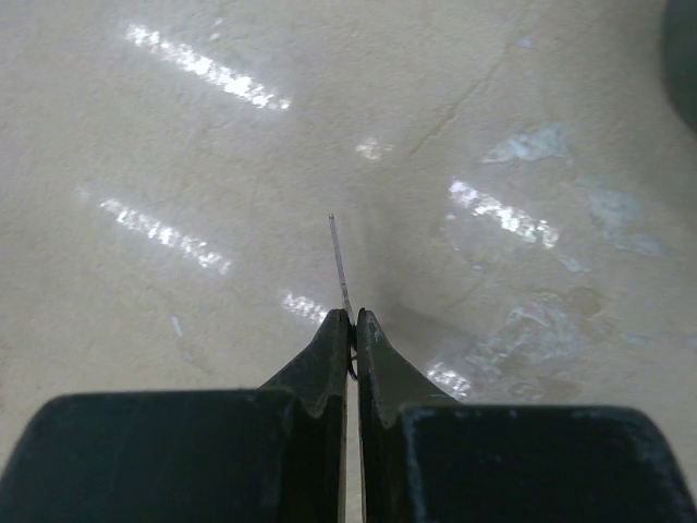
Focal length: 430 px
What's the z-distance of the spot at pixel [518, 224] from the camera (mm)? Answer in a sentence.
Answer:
In camera coordinates, the spot at pixel [518, 224] has a depth of 158 millimeters.
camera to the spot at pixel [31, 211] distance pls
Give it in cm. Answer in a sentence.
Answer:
From the viewpoint of this photo, the spot at pixel [31, 211] is 18.0 centimeters away.
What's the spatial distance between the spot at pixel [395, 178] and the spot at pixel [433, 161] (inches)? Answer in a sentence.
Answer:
The spot at pixel [395, 178] and the spot at pixel [433, 161] sit about 0.6 inches from each other.
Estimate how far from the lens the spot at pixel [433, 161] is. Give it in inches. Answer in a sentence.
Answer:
From where the picture was taken, the spot at pixel [433, 161] is about 6.2 inches away.
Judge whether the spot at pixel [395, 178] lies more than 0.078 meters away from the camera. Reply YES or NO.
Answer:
YES
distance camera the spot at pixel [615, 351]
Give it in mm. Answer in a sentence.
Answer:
The distance between the lens and the spot at pixel [615, 351] is 164 millimeters.
